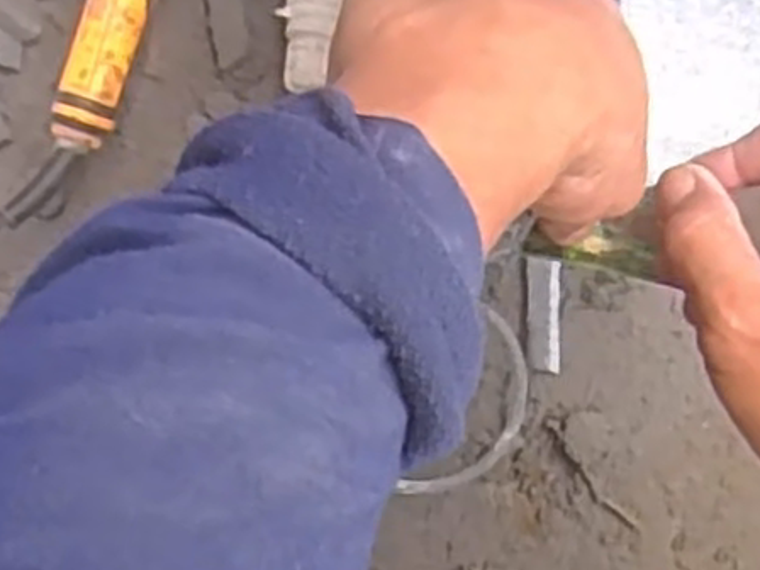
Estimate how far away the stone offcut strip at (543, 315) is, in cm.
64.2
